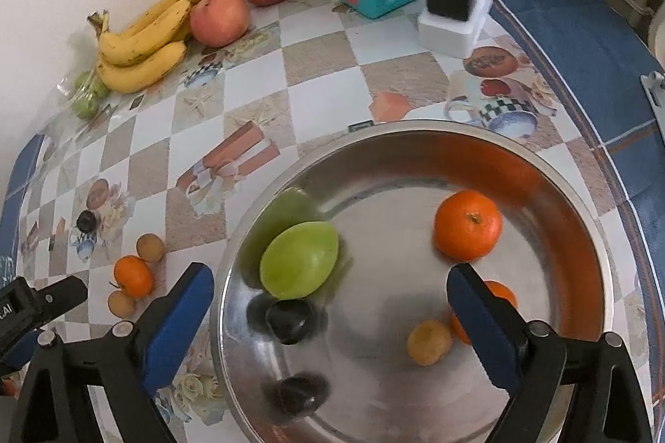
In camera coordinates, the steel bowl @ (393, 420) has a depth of 14 cm.
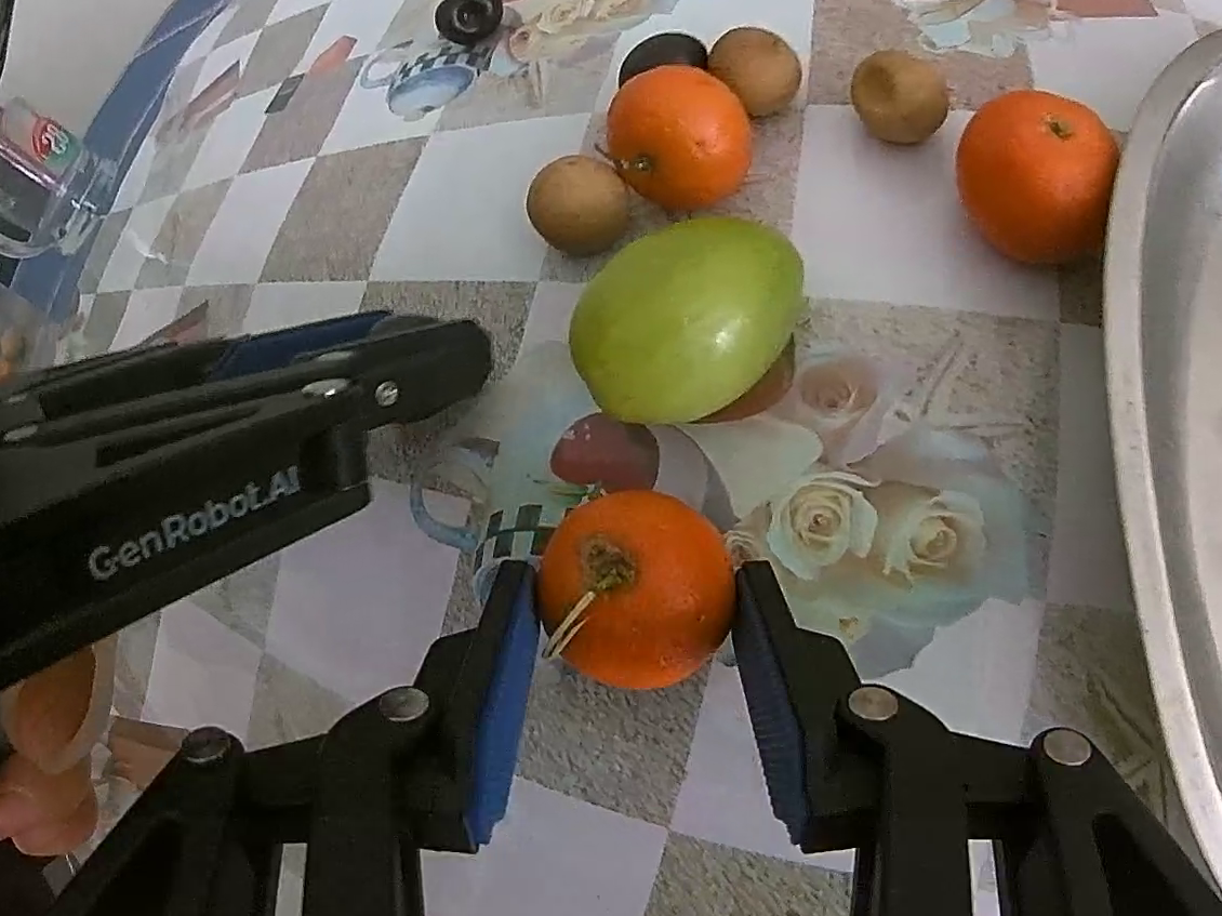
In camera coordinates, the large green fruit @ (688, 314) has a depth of 12 cm.
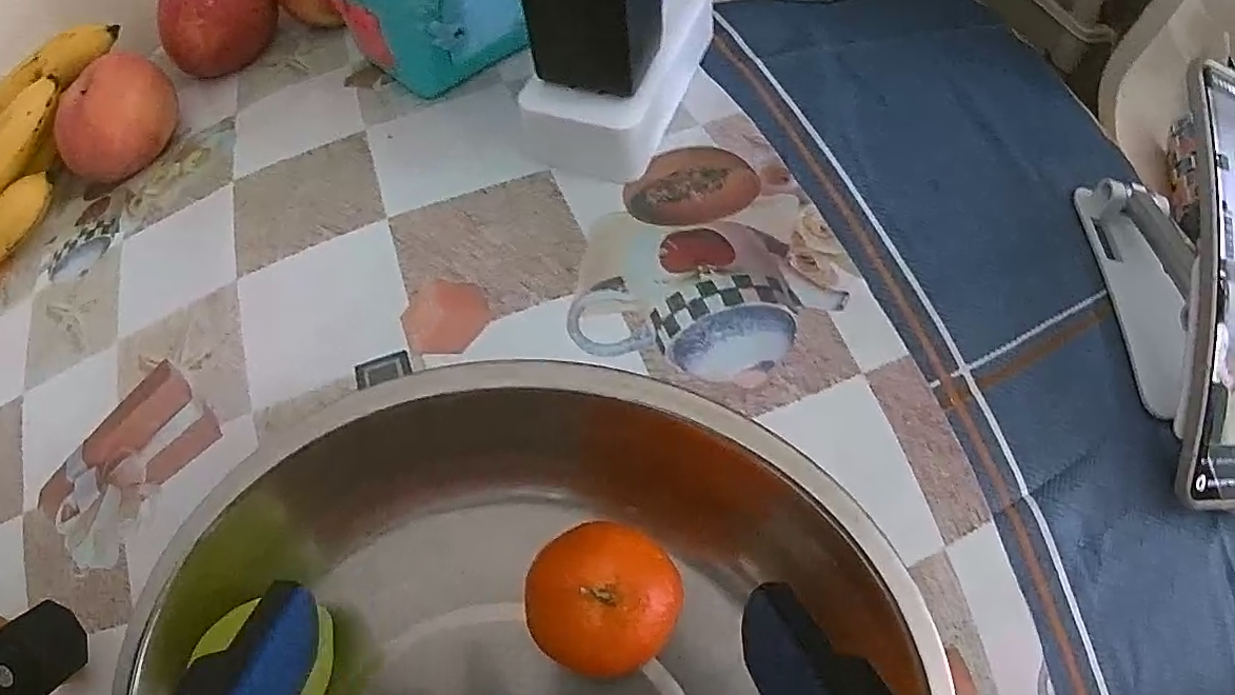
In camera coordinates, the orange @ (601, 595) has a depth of 15 cm.
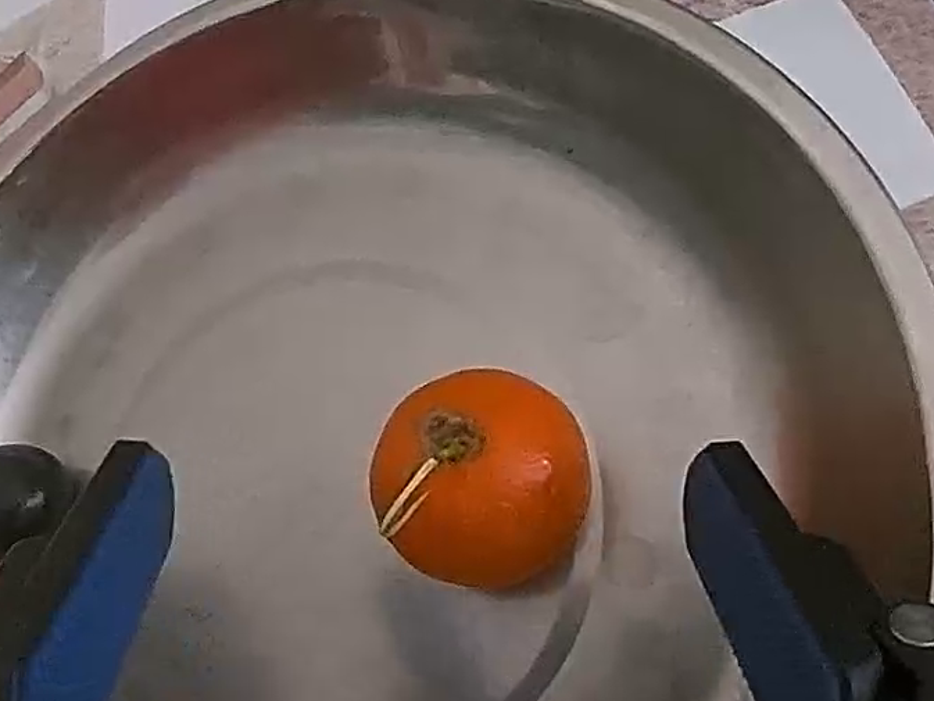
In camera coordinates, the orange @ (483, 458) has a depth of 13 cm.
